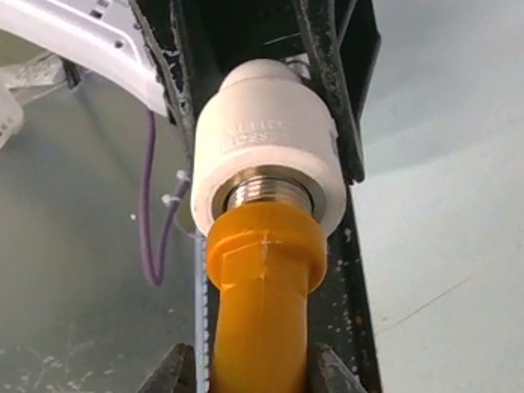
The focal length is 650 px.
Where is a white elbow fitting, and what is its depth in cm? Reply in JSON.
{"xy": [265, 124], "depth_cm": 14.7}
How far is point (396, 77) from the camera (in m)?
0.55
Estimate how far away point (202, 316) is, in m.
0.53
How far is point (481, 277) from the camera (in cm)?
44.0
